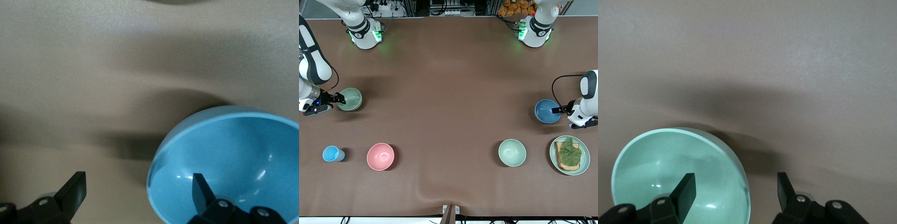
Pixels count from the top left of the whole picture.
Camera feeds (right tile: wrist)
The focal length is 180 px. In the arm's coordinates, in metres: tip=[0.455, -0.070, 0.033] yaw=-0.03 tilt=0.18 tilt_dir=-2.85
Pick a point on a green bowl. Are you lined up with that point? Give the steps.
Green bowl: at (668, 159)
Spot straight below the gripper: (744, 160)
Error right in the image ≈ -0.087 m
Error up in the image ≈ -0.001 m
Image right, in the arm's axes = (cos(yaw), sin(yaw)) = (cos(-0.03), sin(-0.03)) = (1.000, -0.030)
Image up, in the arm's axes = (-sin(yaw), cos(yaw)) = (0.030, 1.000)
Move = error right × image right + error up × image up = -0.087 × (1.000, -0.030) + (-0.001) × (0.030, 1.000) = (-0.087, 0.002) m
Target = tip + move = (0.455, -0.070) + (-0.087, 0.002) = (0.368, -0.068) m
Length of the move = √((-0.087)² + 0.002²) = 0.087 m
Lined up (within 0.02 m)? 0.087 ≥ 0.02, so no
